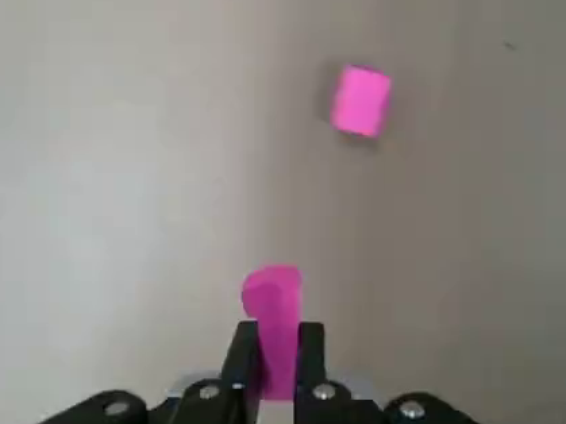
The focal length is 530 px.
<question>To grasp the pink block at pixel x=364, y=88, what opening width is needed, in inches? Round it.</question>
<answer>1</answer>
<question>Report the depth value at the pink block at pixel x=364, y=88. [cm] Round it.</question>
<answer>27</answer>
